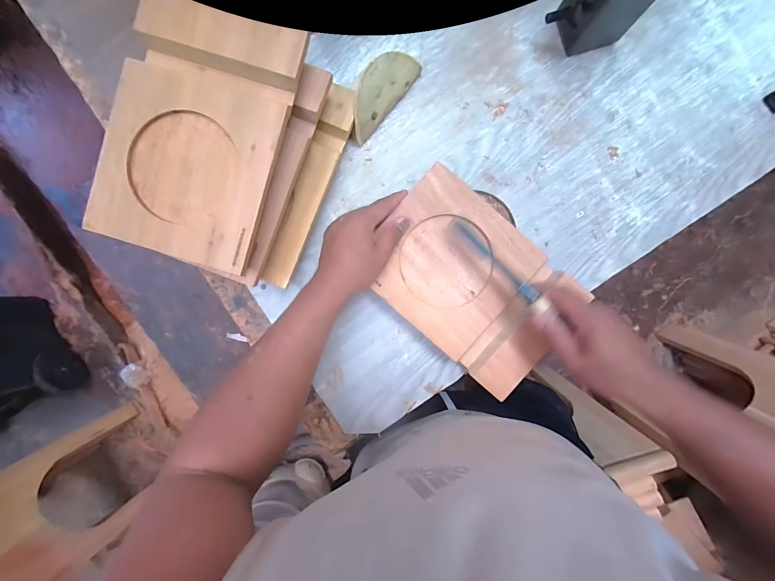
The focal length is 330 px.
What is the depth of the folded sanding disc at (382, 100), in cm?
40.8
